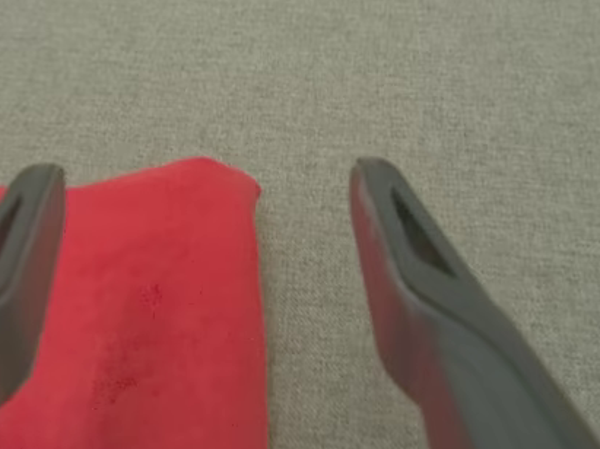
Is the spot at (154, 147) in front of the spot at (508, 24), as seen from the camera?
Yes
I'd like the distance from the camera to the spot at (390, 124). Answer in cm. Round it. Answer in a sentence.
The camera is separated from the spot at (390, 124) by 23 cm.
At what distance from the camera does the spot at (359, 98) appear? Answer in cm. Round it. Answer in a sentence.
The range from the camera to the spot at (359, 98) is 24 cm.
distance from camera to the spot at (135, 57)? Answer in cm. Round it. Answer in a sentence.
The estimated depth of the spot at (135, 57) from the camera is 26 cm.
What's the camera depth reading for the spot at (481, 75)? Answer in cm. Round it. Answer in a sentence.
The spot at (481, 75) has a depth from the camera of 24 cm.
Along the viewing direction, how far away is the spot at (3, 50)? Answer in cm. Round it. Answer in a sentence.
The spot at (3, 50) appears at a camera distance of 26 cm.
